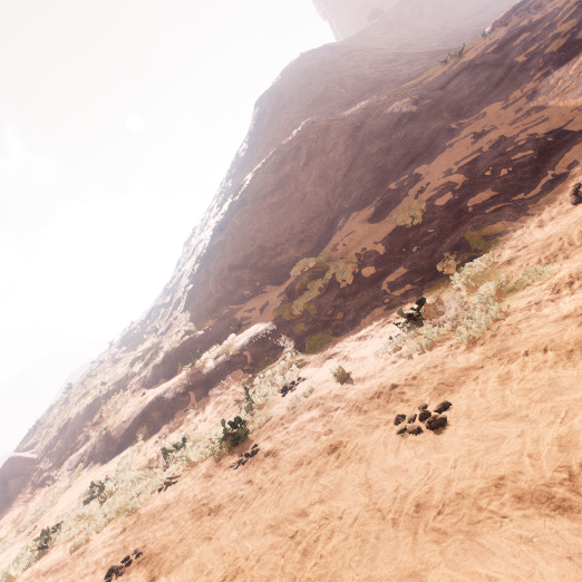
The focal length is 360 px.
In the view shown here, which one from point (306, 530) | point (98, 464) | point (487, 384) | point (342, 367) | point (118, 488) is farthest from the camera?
point (98, 464)

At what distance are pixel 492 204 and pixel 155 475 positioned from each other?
11698mm

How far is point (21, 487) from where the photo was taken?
24429 millimetres

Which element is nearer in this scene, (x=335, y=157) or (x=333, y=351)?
(x=333, y=351)

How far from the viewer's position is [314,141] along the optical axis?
20857 millimetres

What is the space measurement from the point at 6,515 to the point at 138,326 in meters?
19.1

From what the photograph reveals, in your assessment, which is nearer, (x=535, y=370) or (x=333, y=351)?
(x=535, y=370)

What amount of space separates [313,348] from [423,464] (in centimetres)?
722

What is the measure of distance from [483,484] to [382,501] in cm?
110

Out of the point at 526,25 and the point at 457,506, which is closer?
the point at 457,506

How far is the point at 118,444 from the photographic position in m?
16.4

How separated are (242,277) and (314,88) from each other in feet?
73.2

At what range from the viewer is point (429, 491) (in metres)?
3.80

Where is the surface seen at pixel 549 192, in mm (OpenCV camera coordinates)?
(5937, -2297, 8628)

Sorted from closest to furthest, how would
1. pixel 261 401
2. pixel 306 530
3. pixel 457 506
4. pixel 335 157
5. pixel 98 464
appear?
pixel 457 506, pixel 306 530, pixel 261 401, pixel 98 464, pixel 335 157

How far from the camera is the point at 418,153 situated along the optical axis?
14793 mm

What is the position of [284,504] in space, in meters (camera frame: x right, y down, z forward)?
(-0.11, 3.03, 5.16)

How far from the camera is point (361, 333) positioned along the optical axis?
10088 millimetres

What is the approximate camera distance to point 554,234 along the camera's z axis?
294 inches

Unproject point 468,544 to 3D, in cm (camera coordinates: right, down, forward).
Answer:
(143, 206, 306)

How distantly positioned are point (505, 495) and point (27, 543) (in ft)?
52.6

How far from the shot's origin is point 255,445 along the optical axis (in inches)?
306

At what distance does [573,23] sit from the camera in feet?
39.8
